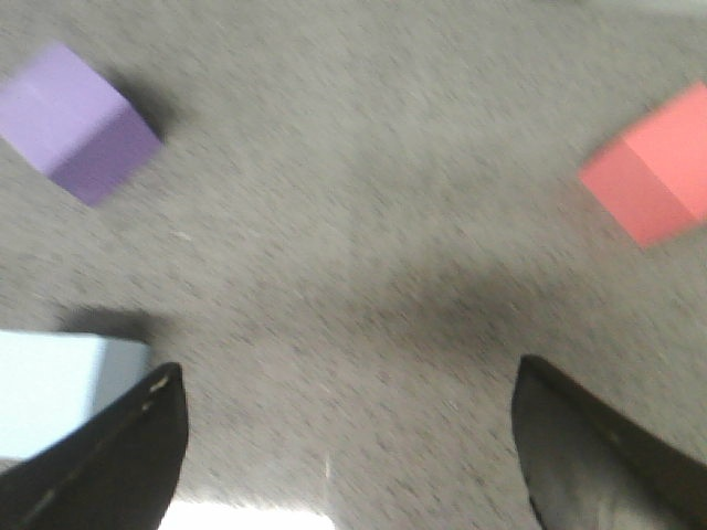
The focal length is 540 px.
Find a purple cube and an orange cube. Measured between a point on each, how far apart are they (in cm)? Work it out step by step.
Purple cube: at (64, 118), depth ≈ 29.6 cm
Orange cube: at (646, 177), depth ≈ 30.2 cm
Offset across the image ≈ 31.9 cm
Depth offset = 30.2 - 29.6 = 0.6 cm
Distance = √(offset across the image² + depth offset²) = √(31.9² + 0.6²) = 31.9 cm
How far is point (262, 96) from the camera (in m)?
0.367
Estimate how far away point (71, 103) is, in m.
0.298
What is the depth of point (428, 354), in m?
0.328
